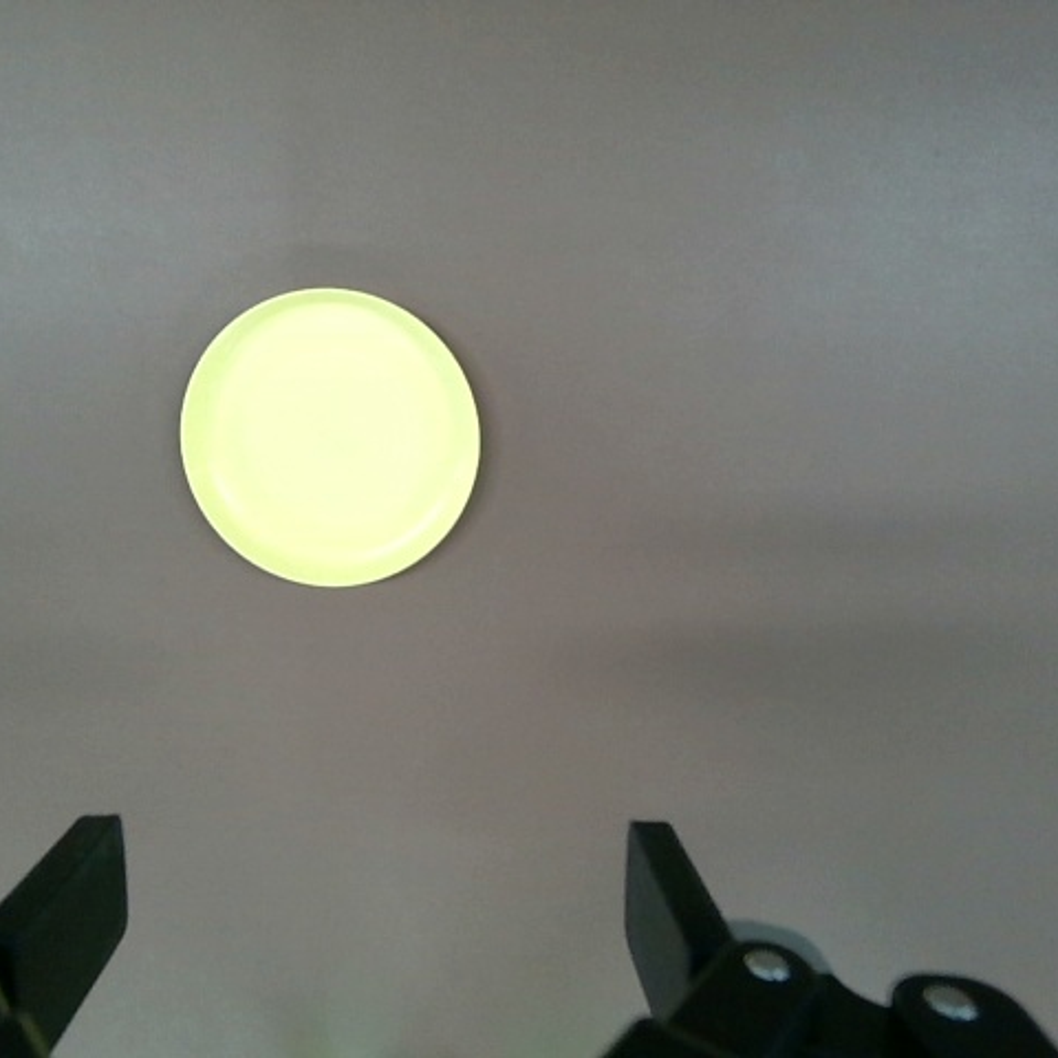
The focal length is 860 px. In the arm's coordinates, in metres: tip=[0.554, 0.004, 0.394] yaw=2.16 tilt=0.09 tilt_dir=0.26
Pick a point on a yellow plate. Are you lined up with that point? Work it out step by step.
Yellow plate: at (331, 428)
Going straight down, the gripper lands at: (435, 507)
Offset right in the picture ~ -0.065 m
Offset up in the picture ~ 0.051 m
Picture right, in the arm's axes = (cos(yaw), sin(yaw)) = (cos(2.16), sin(2.16)) = (-0.556, 0.831)
Picture up, in the arm's axes = (-sin(yaw), cos(yaw)) = (-0.831, -0.556)
Move = offset right * picture right + offset up * picture up = -0.065 * (-0.556, 0.831) + 0.051 * (-0.831, -0.556) = (-0.006, -0.082) m
New position = tip + move = (0.554, 0.004) + (-0.006, -0.082) = (0.548, -0.078) m
Distance to move = sqrt((-0.006)**2 + (-0.082)**2) = 0.082 m
Lined up (within 0.02 m)? 0.082 >= 0.02, so no
